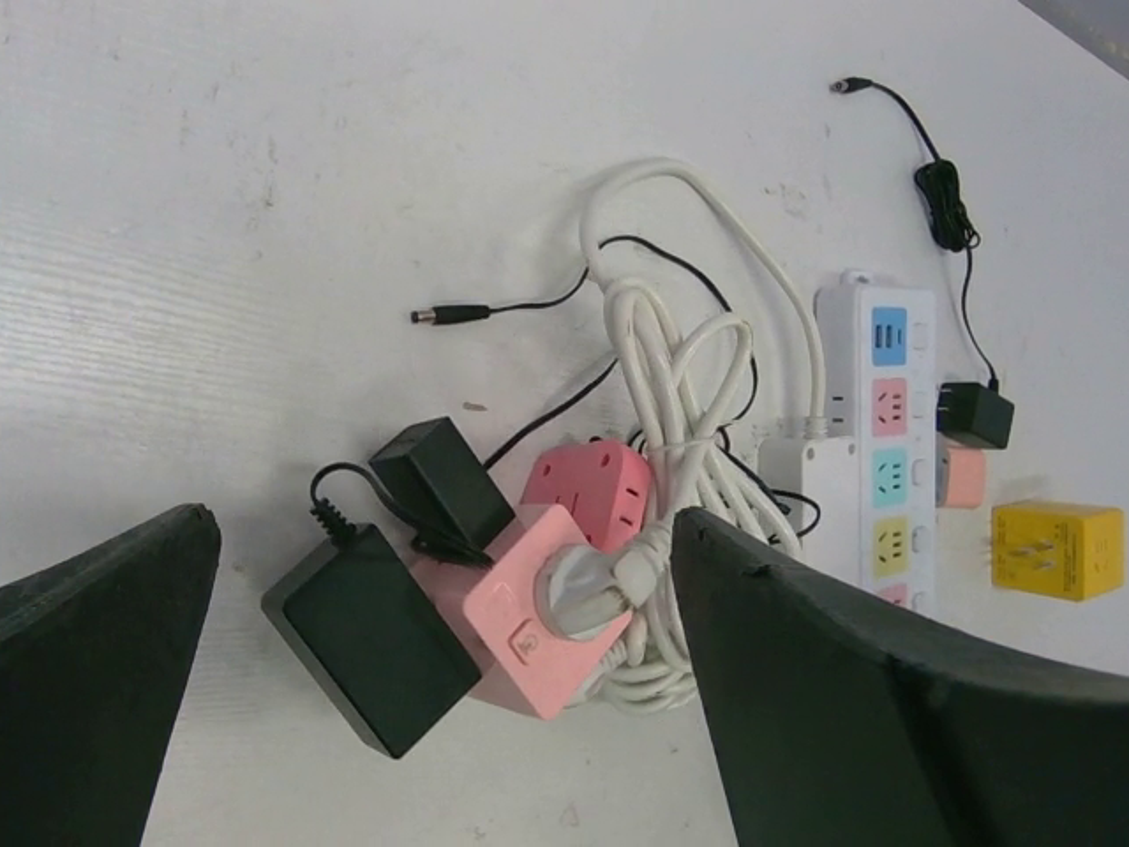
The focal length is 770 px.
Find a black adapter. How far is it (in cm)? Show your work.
Pixel: (353, 616)
Endpoints: (309, 555), (434, 722)
Apparent size = √((434 − 309)² + (722 − 555)²) = 209 px
Real size ≈ 7.6 cm
Distance = focal length × real size / apparent size = 770 × 7.6 / 209 = 28.0 cm
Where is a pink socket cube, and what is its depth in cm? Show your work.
Pixel: (535, 662)
Endpoints: (492, 545), (572, 694)
Apparent size = √((572 − 492)² + (694 − 545)²) = 169 px
Real size ≈ 6.4 cm
Distance = focal length × real size / apparent size = 770 × 6.4 / 169 = 29.2 cm
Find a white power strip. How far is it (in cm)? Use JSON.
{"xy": [879, 322], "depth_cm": 44.2}
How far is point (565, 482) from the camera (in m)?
0.34
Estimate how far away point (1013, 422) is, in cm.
57.9
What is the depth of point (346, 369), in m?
0.32
